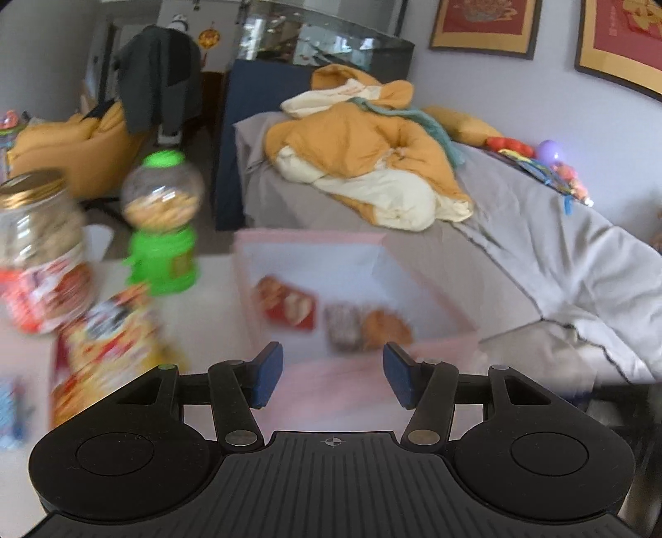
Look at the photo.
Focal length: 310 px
Is the dark wrapped snack at column 342, row 329 further away from the camera than the orange blanket at column 364, row 166? Answer in JSON.

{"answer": false}

I'm trying to tell which is farther from the camera, the pink box at column 308, row 238 or the spot at pixel column 593, row 226. Answer in JSON.

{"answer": "spot at pixel column 593, row 226"}

Find the depth of the round cookie packet at column 387, row 329. I need it in centimeters. Answer in JSON.

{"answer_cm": 30.9}

how far between the green gumball dispenser at column 163, row 224 and the red packet at column 289, row 304
I need it in centimeters. Answer in JSON.

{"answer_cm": 15.7}

How far back from the lens is the red packet at column 289, row 304? I need it in centimeters. Answer in JSON.

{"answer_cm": 32.4}

